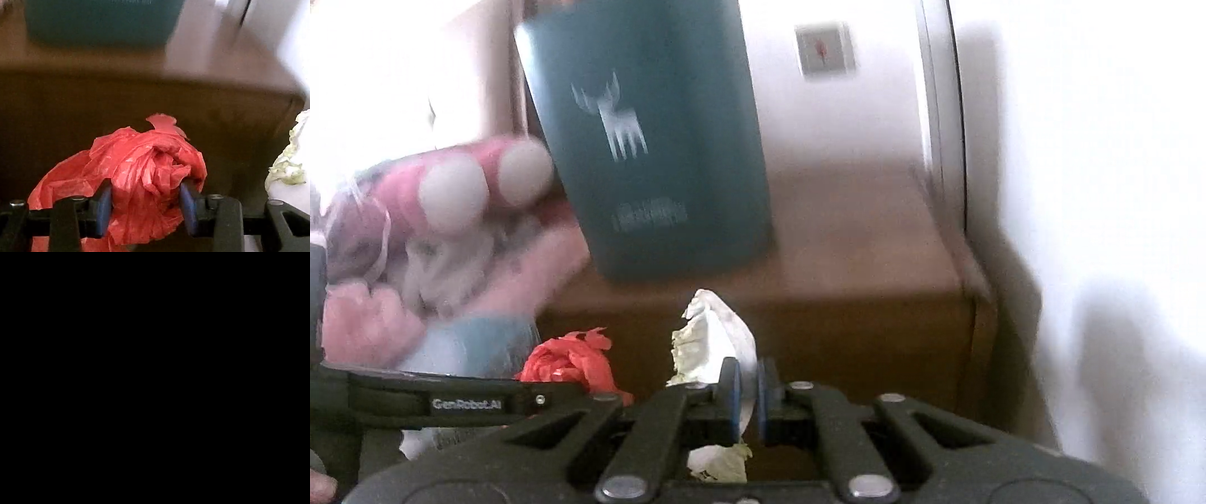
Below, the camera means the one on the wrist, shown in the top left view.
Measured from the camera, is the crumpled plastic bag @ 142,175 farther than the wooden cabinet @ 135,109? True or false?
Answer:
False
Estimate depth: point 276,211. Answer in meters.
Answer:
Roughly 0.084 m
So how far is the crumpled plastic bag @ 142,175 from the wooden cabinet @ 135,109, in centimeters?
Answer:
Roughly 19.1 cm
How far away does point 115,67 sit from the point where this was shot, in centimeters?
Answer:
Roughly 29.3 cm
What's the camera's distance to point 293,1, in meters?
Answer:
Roughly 0.494 m
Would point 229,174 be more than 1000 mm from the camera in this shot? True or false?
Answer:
False
